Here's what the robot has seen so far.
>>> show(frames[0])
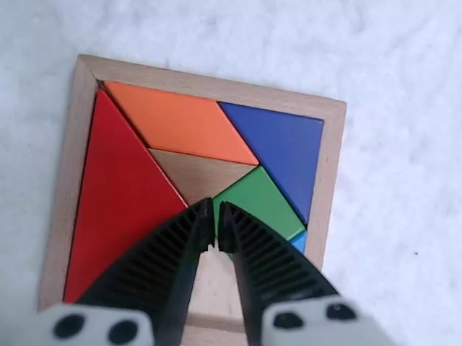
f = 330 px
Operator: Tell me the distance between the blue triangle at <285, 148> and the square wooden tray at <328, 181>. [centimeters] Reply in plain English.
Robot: The Euclidean distance from the blue triangle at <285, 148> to the square wooden tray at <328, 181> measures 2.4 centimetres.
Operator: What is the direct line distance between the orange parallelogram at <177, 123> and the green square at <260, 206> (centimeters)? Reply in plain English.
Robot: Measured point to point, the orange parallelogram at <177, 123> and the green square at <260, 206> are 5.1 centimetres apart.
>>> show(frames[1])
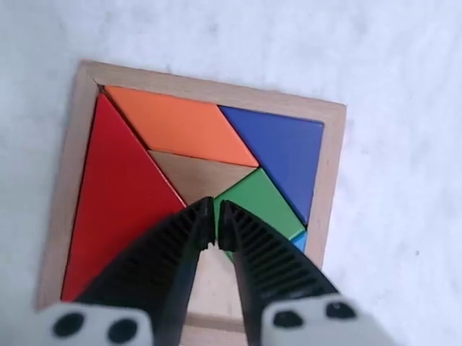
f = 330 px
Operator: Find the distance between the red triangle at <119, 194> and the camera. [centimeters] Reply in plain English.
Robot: The red triangle at <119, 194> appears at a camera distance of 14.4 centimetres.
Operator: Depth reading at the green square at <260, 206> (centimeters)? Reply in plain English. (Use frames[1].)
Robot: The range from the camera to the green square at <260, 206> is 14.4 centimetres.
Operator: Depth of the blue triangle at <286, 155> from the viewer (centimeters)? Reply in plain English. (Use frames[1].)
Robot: The distance between the camera and the blue triangle at <286, 155> comes out to 14.4 centimetres.
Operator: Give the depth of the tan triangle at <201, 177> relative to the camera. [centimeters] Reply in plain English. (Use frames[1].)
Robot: The tan triangle at <201, 177> sits 14.3 centimetres from the camera.
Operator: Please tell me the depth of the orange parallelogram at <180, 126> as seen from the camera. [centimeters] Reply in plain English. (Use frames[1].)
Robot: Along the camera's viewing axis, the orange parallelogram at <180, 126> is 14.4 centimetres out.
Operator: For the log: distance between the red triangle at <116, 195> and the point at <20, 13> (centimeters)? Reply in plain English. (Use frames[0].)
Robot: In the real scene, the red triangle at <116, 195> and the point at <20, 13> are separated by 9.5 centimetres, point to point.
